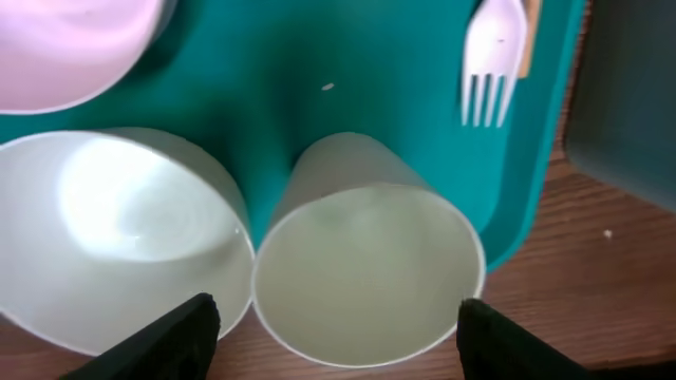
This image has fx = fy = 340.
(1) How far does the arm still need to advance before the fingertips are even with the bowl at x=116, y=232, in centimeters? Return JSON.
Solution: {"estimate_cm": 8.7}
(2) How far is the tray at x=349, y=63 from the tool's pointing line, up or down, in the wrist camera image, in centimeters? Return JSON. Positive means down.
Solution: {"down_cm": -5.5}
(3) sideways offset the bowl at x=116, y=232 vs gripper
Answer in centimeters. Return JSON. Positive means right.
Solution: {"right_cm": -12.2}
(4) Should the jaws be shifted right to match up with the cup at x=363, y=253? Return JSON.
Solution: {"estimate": true}
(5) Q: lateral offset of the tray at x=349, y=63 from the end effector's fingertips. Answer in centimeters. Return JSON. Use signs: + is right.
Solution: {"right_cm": 0.5}
